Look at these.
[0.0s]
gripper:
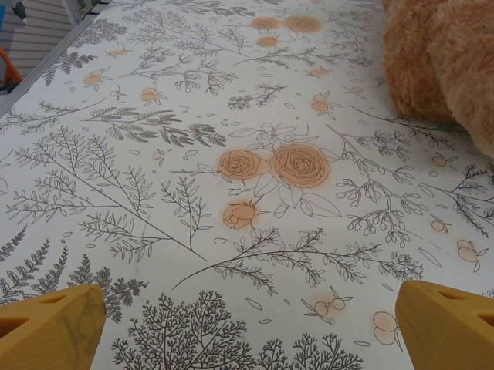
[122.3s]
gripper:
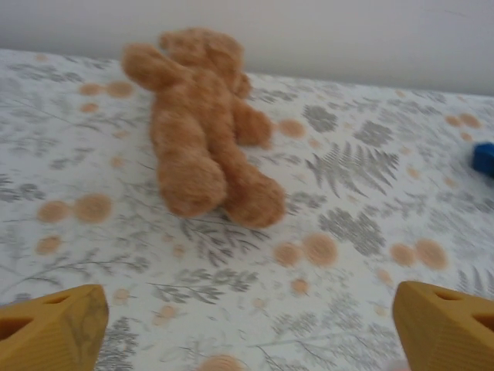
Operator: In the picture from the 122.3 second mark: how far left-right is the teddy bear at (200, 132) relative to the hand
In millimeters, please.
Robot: left 49 mm
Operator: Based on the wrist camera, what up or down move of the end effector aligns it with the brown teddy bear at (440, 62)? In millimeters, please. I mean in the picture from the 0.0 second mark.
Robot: up 61 mm
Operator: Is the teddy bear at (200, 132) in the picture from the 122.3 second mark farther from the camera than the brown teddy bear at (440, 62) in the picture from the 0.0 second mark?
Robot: yes
